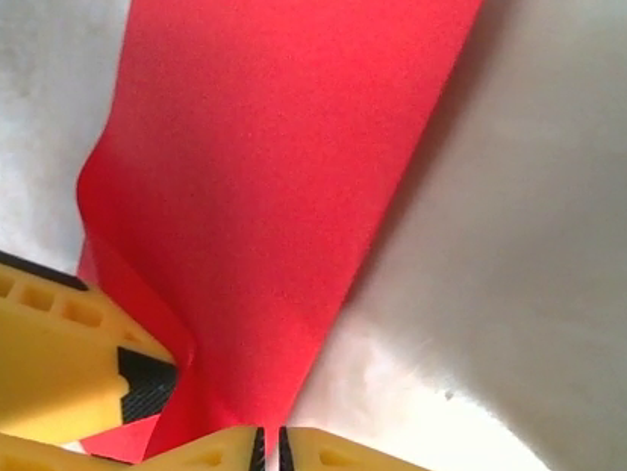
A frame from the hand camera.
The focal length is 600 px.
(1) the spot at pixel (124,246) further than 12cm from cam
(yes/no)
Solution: yes
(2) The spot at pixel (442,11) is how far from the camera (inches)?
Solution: 4in
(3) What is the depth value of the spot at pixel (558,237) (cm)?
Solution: 9cm
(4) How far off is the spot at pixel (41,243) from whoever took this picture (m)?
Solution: 0.21m
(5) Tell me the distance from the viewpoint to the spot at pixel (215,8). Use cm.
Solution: 13cm
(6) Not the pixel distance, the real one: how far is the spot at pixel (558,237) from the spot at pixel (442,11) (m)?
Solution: 0.04m
